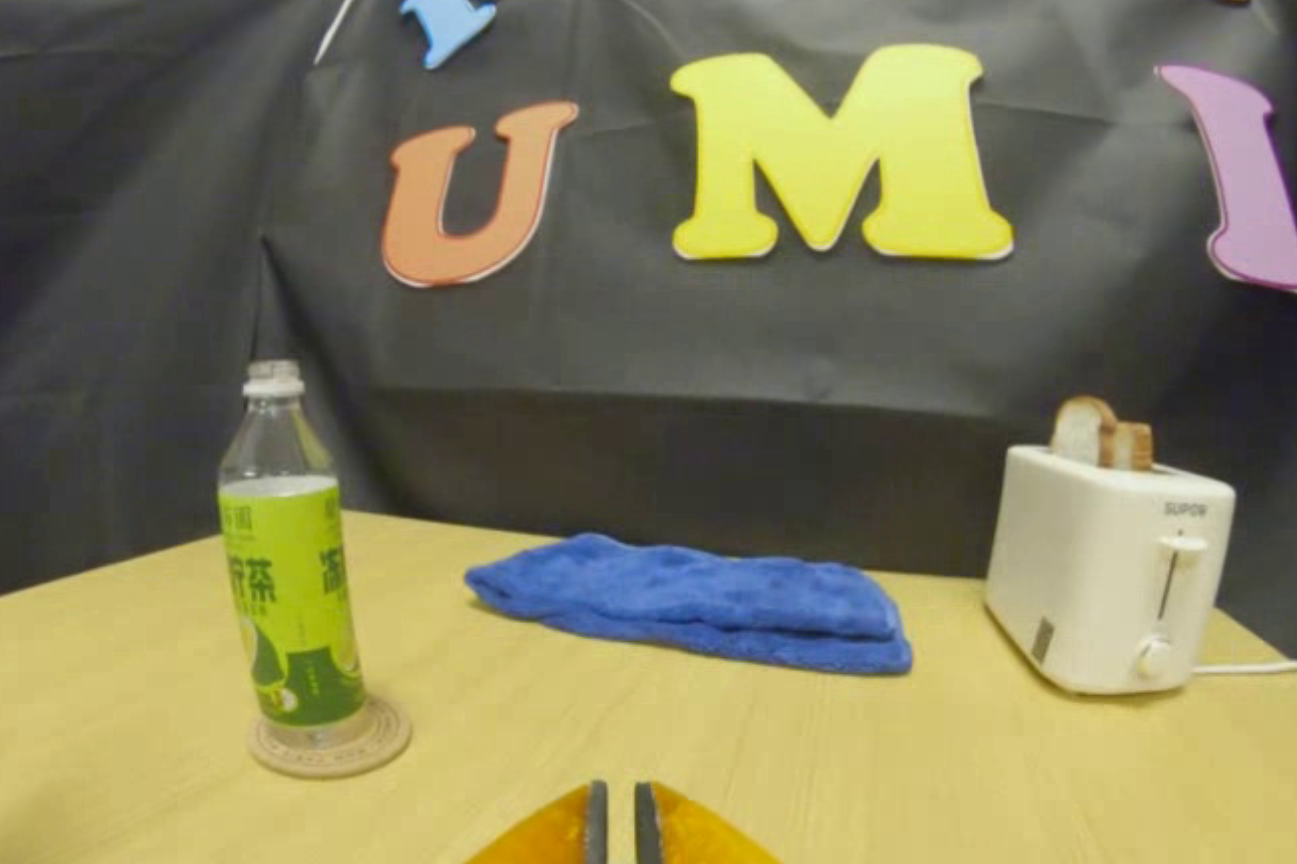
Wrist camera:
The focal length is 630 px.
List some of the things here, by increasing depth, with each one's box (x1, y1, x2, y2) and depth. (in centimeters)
green tea bottle: [217, 361, 407, 774]; 25.0 cm
round wooden coaster: [249, 694, 411, 778]; 30.2 cm
white toaster: [986, 445, 1235, 694]; 31.0 cm
blue towel: [467, 535, 912, 674]; 44.5 cm
yellow letter M: [670, 44, 1014, 259]; 48.2 cm
orange letter U: [381, 102, 579, 287]; 76.9 cm

